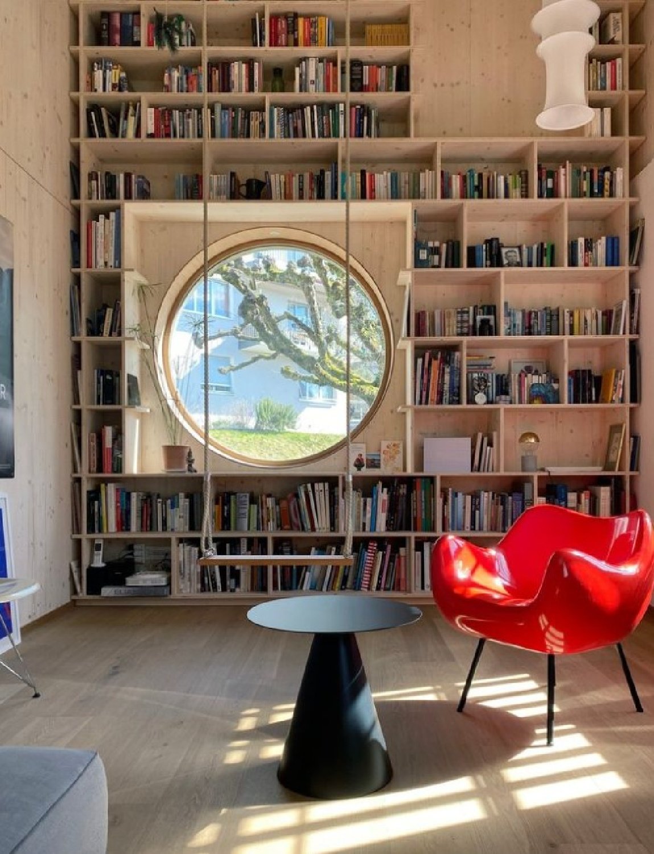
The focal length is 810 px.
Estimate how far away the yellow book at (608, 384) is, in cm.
523.4
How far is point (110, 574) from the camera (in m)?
5.137
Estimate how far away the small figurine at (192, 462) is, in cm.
540.2
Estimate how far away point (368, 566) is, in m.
5.195
